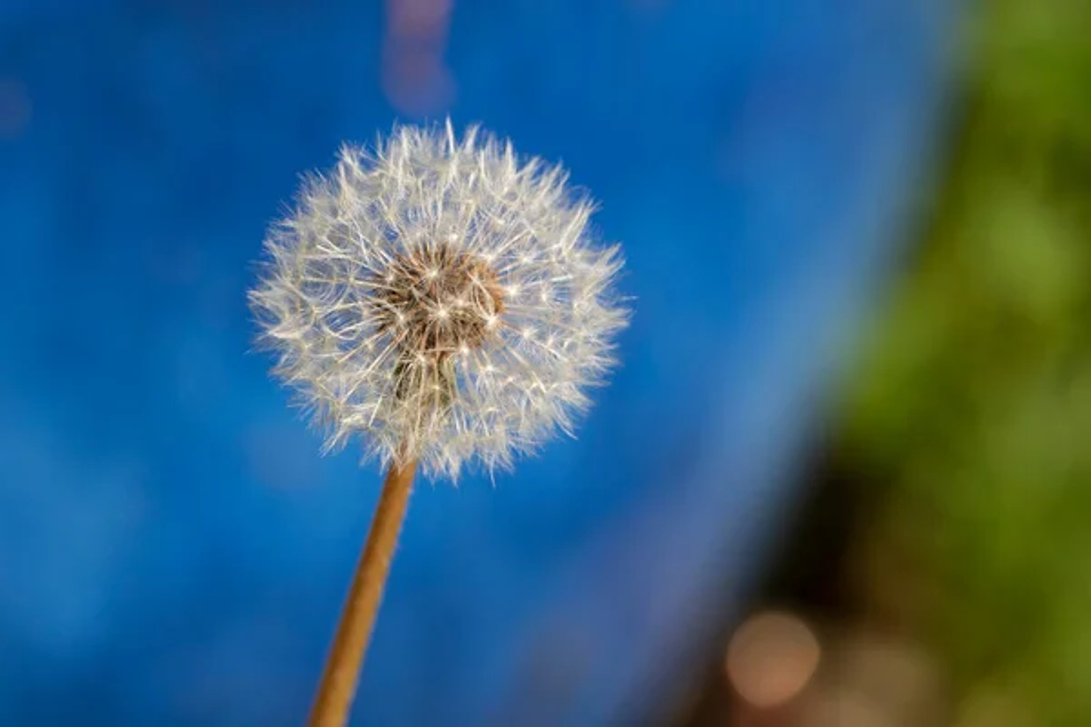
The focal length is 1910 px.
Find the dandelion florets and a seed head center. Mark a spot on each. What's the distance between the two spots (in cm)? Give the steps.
Dandelion florets: pixel (440, 302), depth ≈ 20.9 cm
Seed head center: pixel (439, 300), depth ≈ 21.0 cm
Gap in the image plane ≈ 0.0 cm
Depth gap = 21.0 − 20.9 = 0.1 cm
Straight-line distance = √(gap in the image plane² + depth gap²) = √(0.0² + 0.1²) = 0.1 cm
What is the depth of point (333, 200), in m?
0.22
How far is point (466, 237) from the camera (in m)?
0.23
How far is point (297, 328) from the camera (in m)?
0.22
